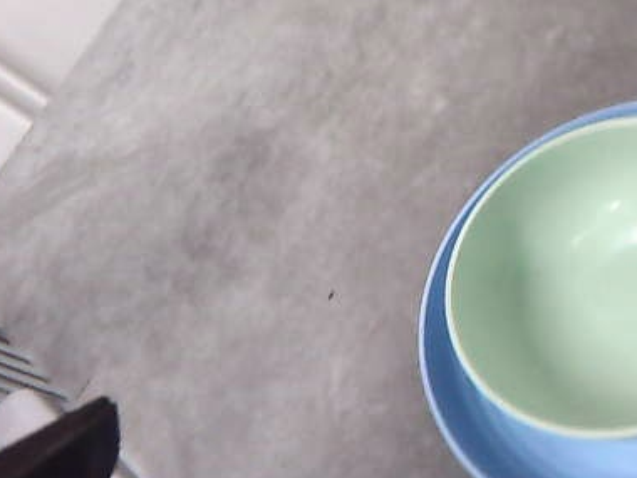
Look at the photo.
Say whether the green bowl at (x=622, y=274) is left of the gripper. no
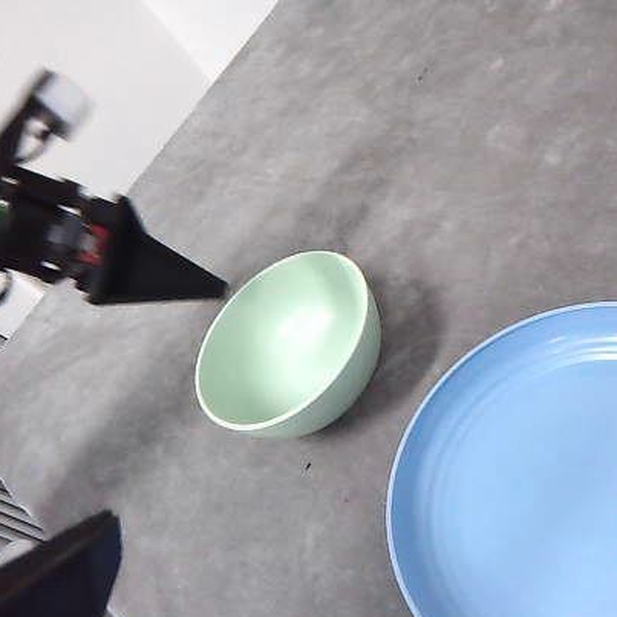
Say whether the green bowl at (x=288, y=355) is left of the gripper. yes
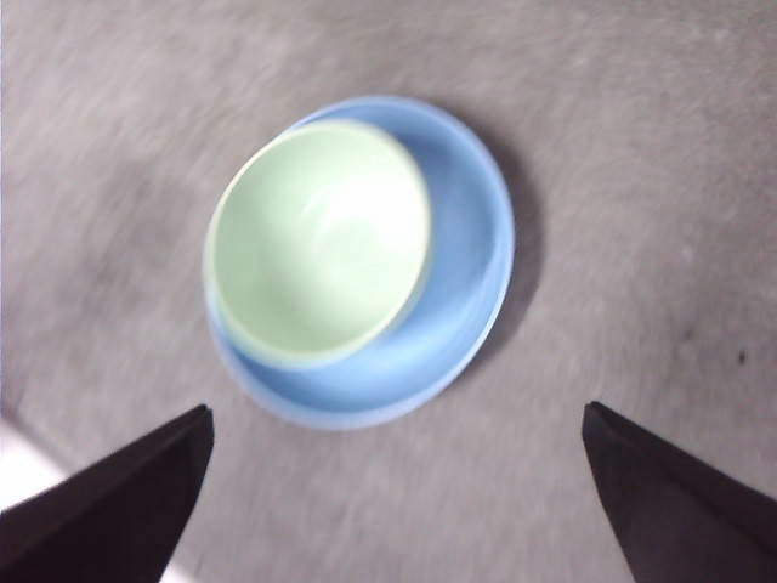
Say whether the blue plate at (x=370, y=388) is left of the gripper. yes
